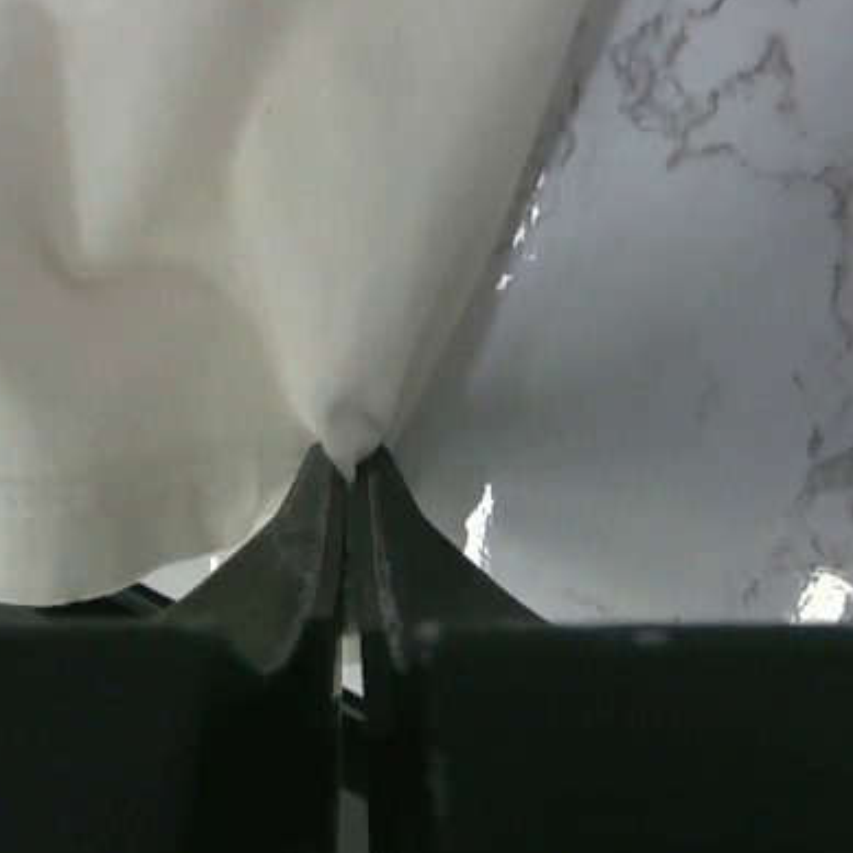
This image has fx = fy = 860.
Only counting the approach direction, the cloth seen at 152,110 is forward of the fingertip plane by 3.9 centimetres.
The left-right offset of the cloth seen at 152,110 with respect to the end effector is 3.2 centimetres left.
